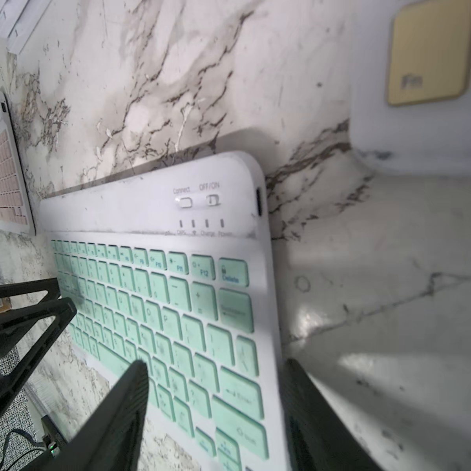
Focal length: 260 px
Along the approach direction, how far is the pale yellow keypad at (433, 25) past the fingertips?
approx. 0.9 centimetres
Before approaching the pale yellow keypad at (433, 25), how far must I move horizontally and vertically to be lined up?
4.8 centimetres right, 9.9 centimetres up
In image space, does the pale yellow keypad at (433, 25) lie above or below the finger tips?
above
